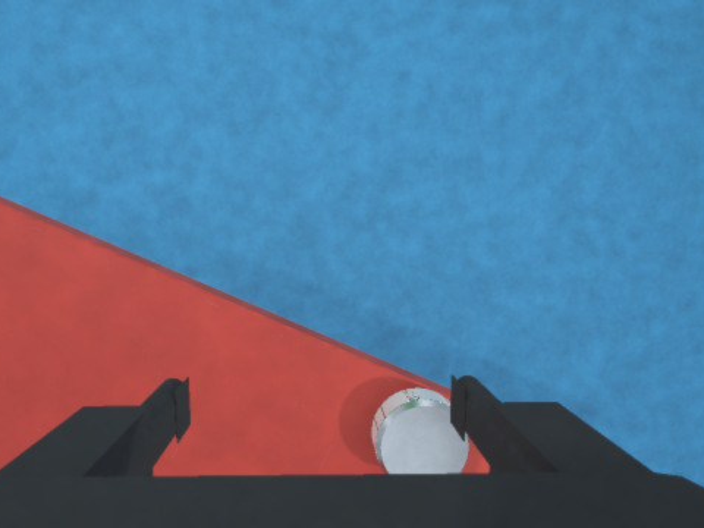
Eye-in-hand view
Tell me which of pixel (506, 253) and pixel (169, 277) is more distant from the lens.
pixel (506, 253)
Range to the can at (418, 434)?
about 35.3 centimetres
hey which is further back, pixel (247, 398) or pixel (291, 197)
pixel (291, 197)
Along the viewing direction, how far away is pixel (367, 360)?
about 38.3 centimetres
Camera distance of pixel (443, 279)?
about 130.3 centimetres
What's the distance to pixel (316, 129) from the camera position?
about 123.4 centimetres
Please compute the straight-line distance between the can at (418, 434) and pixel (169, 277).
about 26.7 centimetres
